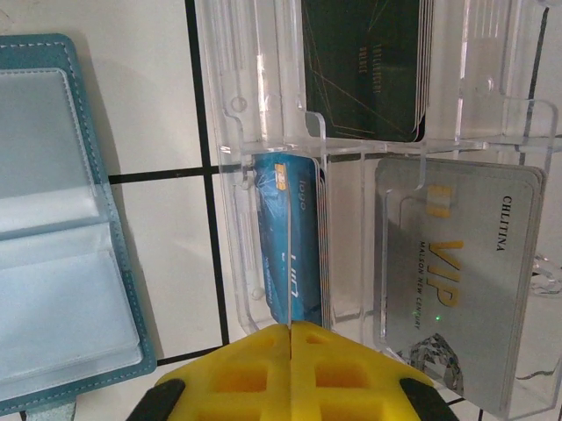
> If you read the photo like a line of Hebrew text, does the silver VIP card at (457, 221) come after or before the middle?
before
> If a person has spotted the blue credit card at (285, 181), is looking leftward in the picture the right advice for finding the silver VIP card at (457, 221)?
no
